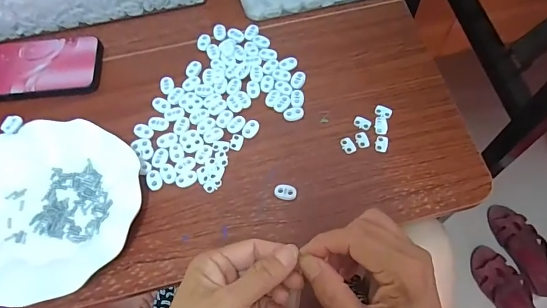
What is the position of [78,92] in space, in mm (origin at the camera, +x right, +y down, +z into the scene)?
(-230, -72, 489)

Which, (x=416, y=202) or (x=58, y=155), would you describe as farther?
(x=58, y=155)

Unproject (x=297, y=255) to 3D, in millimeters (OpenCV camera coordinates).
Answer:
(17, 72, 272)

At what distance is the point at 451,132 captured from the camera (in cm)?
41.7

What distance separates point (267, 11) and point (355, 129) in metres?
0.20

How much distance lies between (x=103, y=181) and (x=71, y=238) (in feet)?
0.21

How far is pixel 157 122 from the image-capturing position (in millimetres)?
453

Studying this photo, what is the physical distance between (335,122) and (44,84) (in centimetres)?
34.1

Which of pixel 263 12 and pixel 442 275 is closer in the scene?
pixel 442 275

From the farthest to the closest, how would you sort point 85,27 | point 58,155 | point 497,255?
point 497,255 → point 85,27 → point 58,155

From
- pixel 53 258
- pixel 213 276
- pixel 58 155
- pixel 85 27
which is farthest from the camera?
pixel 85 27

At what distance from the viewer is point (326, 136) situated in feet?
1.43

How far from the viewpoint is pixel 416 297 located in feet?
0.76

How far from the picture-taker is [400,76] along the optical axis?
1.502ft

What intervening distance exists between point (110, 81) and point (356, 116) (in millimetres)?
299

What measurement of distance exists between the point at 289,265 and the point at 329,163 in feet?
0.58

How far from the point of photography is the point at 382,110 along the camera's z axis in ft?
1.44

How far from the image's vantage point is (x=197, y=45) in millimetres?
502

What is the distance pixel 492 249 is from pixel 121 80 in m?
0.83

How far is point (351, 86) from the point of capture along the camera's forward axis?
0.46 m

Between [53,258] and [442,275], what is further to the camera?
[442,275]

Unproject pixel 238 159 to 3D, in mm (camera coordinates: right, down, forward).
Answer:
(-36, 7, 430)

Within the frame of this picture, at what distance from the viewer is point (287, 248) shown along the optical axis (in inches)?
10.89
